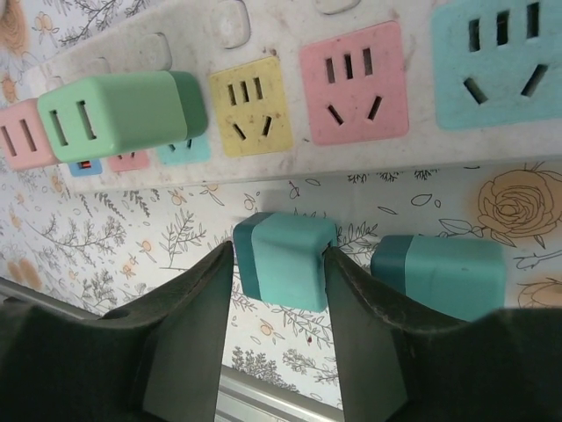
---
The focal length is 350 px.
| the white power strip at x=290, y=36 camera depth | 4.6in |
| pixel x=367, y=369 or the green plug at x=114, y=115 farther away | the green plug at x=114, y=115 |
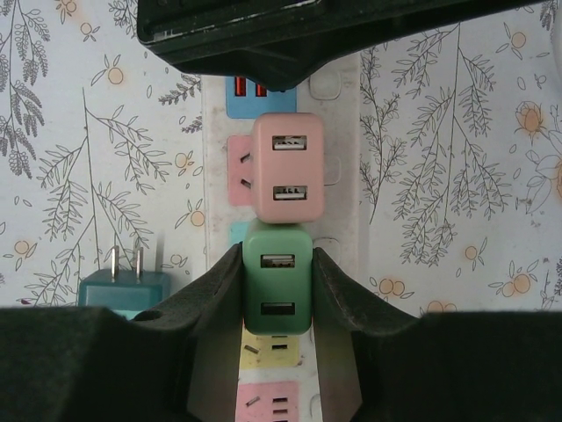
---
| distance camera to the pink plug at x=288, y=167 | 4.9in |
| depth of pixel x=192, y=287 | 3.8in |
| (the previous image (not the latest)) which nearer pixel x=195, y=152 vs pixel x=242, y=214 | pixel x=195, y=152 |
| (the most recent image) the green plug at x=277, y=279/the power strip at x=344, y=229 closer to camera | the green plug |
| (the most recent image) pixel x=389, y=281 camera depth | 8.4in |
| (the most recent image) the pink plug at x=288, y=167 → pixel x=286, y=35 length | 1.9in |
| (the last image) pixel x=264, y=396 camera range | 7.0in |
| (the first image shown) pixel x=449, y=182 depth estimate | 5.3in |
